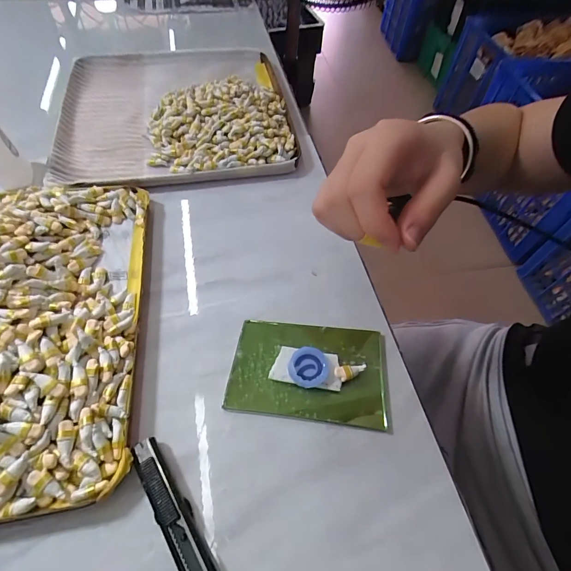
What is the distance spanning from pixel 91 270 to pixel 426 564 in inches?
11.49

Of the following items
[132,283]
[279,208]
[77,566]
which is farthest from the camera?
[279,208]

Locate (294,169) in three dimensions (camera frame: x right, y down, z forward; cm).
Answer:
(0.9, -11.6, 34.6)

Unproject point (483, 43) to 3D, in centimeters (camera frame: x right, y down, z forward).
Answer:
(81.7, -100.2, 142.9)

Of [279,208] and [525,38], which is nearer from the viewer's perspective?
[279,208]

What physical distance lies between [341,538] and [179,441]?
0.353 ft

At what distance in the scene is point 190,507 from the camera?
193 millimetres

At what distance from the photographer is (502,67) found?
1242mm

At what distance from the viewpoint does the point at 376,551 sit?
7.40 inches

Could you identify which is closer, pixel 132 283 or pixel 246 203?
pixel 132 283

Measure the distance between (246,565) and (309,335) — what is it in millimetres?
136

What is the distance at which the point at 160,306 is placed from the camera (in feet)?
0.852

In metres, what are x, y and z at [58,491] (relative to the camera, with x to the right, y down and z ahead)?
(-0.122, 0.111, 0.186)

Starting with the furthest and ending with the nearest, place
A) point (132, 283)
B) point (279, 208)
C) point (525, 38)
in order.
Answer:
point (525, 38) > point (279, 208) > point (132, 283)

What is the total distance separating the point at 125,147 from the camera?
13.94 inches

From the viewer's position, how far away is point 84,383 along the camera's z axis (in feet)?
0.673

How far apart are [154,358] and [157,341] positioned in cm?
1.3

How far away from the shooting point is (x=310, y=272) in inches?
11.21

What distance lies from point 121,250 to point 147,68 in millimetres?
287

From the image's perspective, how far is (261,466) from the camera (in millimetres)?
207

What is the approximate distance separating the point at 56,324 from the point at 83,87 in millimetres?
322

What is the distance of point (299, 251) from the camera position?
298 mm
